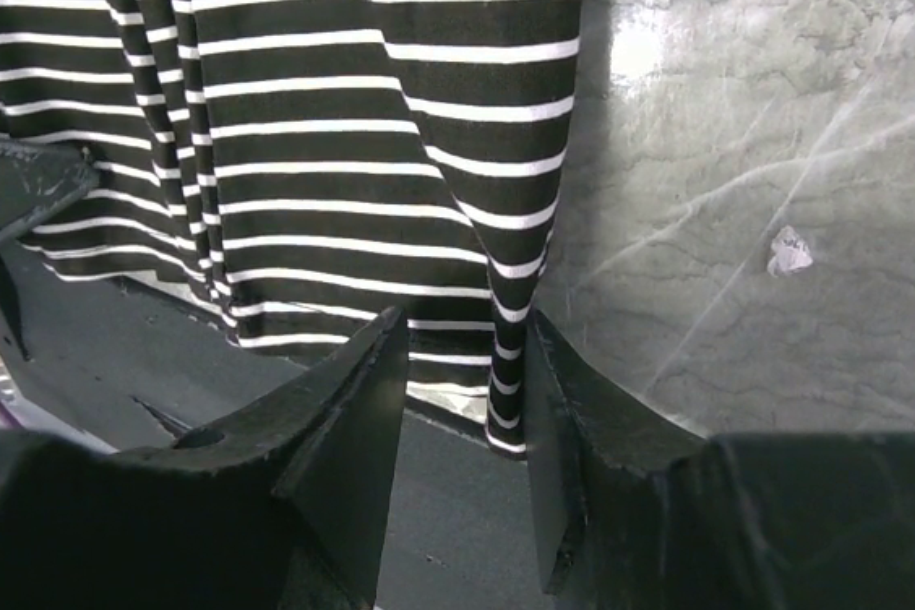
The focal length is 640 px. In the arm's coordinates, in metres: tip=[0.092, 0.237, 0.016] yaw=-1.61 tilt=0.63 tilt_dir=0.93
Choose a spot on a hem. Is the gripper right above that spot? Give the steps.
Hem: at (510, 406)
Going straight down, the gripper lands at: (464, 323)
Error right in the image ≈ 0.014 m
Error up in the image ≈ -0.019 m
Image right, in the arm's axes = (cos(yaw), sin(yaw)) = (cos(-1.61), sin(-1.61)) = (-0.039, -0.999)
Image up, in the arm's axes = (-sin(yaw), cos(yaw)) = (0.999, -0.039)
Move = error right × image right + error up × image up = 0.014 × (-0.039, -0.999) + (-0.019) × (0.999, -0.039) = (-0.020, -0.013) m
Goal = tip + move = (0.092, 0.237) + (-0.020, -0.013) = (0.072, 0.224) m
Distance to move = √((-0.020)² + (-0.013)²) = 0.024 m
Lined up (within 0.02 m)? 0.024 ≥ 0.02, so no
